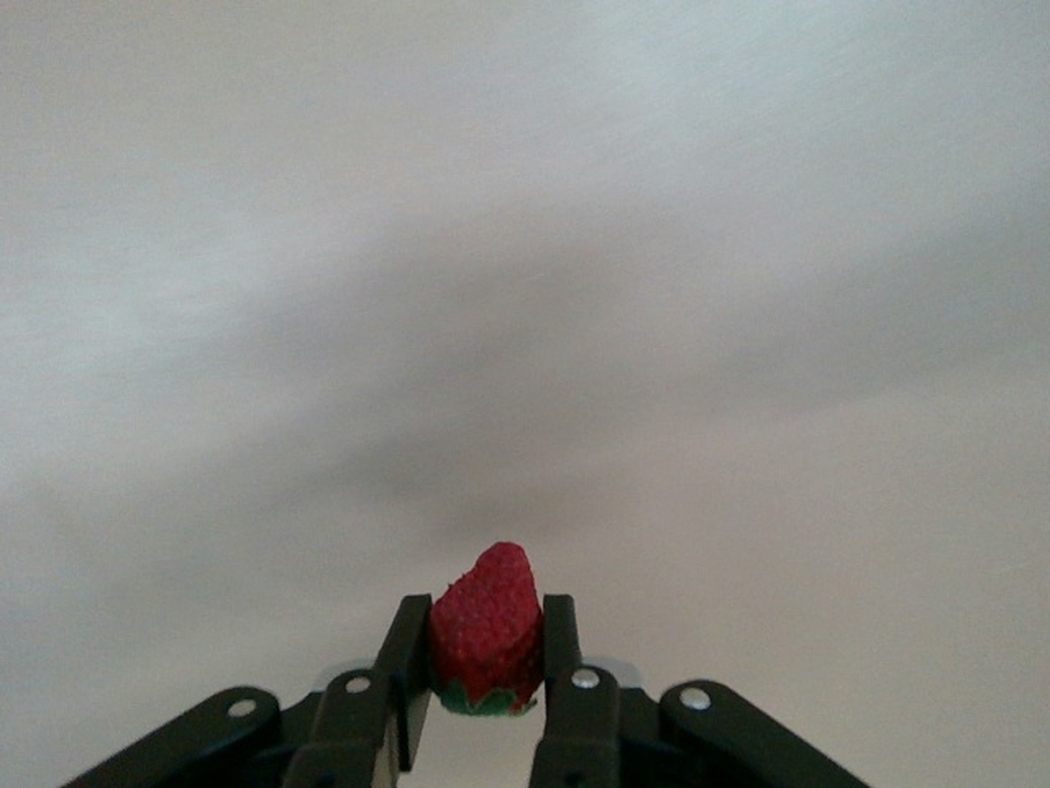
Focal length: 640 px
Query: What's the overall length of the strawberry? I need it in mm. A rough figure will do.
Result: Around 37 mm
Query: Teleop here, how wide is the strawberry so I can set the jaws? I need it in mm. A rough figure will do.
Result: Around 25 mm
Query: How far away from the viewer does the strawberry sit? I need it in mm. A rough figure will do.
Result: Around 137 mm
